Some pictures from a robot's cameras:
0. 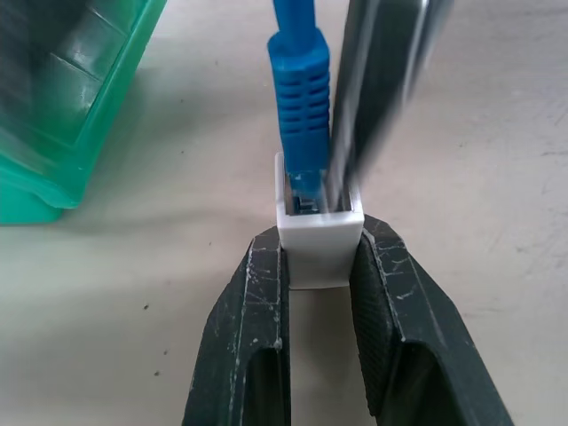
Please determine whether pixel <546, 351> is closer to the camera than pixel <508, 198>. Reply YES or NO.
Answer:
YES
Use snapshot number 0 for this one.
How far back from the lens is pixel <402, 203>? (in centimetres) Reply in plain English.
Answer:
Pixel <402, 203> appears at a camera distance of 11.5 cm.
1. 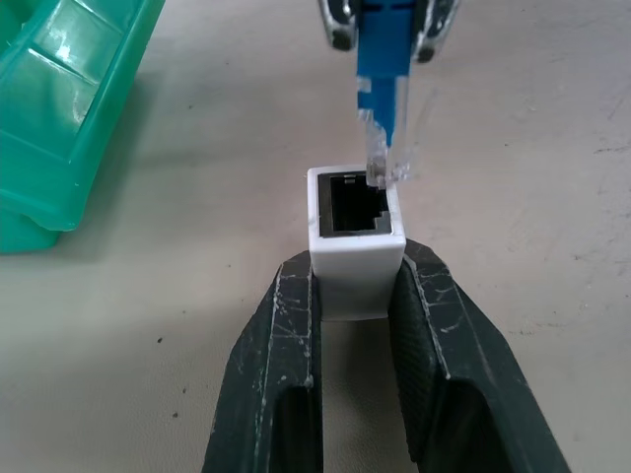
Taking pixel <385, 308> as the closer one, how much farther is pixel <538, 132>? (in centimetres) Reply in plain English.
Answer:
The front-to-back separation from pixel <385, 308> back to pixel <538, 132> is 3.9 cm.
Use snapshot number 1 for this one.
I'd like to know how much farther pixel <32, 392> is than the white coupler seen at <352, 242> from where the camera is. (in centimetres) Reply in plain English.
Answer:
Pixel <32, 392> is farther from the camera than the white coupler seen at <352, 242> by 2.5 cm.
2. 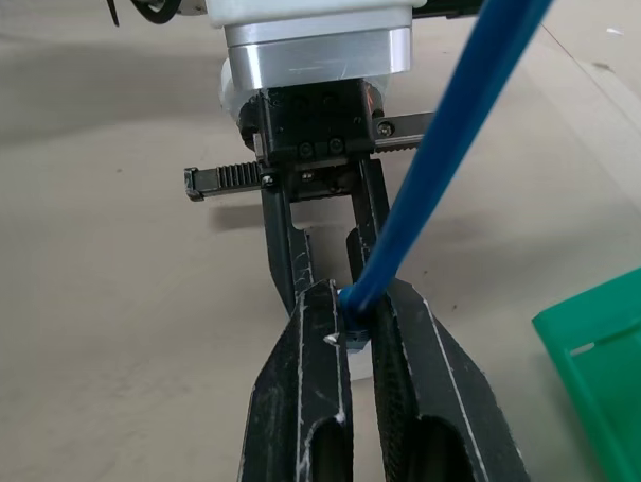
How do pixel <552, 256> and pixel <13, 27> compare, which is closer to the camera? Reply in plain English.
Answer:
In the comparison between pixel <552, 256> and pixel <13, 27>, the closer to the camera is pixel <552, 256>.
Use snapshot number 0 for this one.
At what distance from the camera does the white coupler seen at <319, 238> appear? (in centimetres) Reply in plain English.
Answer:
From the lens, the white coupler seen at <319, 238> is about 7.6 cm away.
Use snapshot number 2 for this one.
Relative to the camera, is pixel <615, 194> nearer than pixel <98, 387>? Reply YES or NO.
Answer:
NO
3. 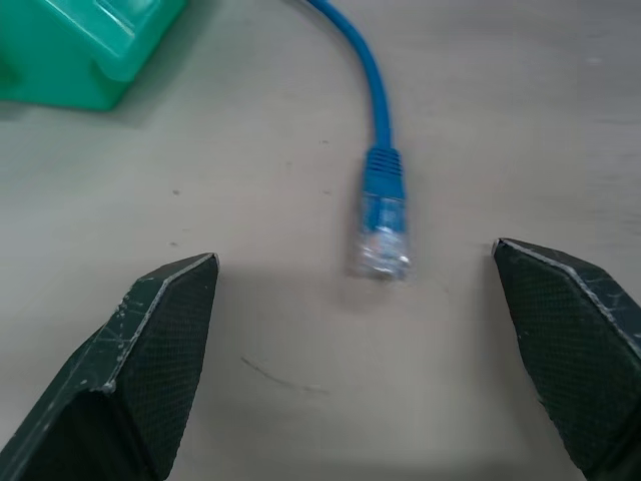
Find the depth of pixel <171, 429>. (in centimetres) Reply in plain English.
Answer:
Along the camera's viewing axis, pixel <171, 429> is 7.0 cm out.
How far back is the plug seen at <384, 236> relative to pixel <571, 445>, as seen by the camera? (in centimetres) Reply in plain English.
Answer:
The difference in camera distance, the plug seen at <384, 236> minus pixel <571, 445>, is 2.7 cm.
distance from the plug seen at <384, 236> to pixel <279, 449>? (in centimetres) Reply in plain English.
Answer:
The estimated distance from pixel <279, 449> to the plug seen at <384, 236> is 5.3 cm.
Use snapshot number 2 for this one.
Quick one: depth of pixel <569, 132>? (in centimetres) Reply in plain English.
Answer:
Seen from the camera, pixel <569, 132> lies at a depth of 24.8 cm.
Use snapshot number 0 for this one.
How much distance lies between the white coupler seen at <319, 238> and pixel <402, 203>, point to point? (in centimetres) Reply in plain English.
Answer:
Going straight from the white coupler seen at <319, 238> to pixel <402, 203> covers 5.0 cm.
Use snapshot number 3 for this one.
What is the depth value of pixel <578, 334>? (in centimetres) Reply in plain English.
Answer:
From the lens, pixel <578, 334> is about 6.7 cm away.
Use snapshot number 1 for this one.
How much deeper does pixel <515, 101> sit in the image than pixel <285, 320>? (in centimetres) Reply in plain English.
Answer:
Pixel <515, 101> sits deeper in the scene than pixel <285, 320>, by 7.2 cm.
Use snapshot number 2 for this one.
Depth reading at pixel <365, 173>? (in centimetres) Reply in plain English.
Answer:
Pixel <365, 173> is at a depth of 14.5 cm.
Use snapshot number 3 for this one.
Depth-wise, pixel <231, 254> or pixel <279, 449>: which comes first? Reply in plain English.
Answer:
Between pixel <231, 254> and pixel <279, 449>, the one more in the foreground is pixel <279, 449>.
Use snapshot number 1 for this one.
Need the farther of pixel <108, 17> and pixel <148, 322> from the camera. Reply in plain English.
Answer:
Checking pixel <108, 17> against pixel <148, 322>, the farther from the camera turns out to be pixel <108, 17>.
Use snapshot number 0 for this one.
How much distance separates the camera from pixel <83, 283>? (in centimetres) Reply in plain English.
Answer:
Along the camera's viewing axis, pixel <83, 283> is 11.0 cm out.
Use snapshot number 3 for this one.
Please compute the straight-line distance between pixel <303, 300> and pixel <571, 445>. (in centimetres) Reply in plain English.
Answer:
A straight line from pixel <303, 300> to pixel <571, 445> would be 6.2 cm long.
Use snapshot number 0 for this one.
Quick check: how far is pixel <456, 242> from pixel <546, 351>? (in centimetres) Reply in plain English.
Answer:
The estimated distance from pixel <546, 351> to pixel <456, 242> is 3.4 cm.
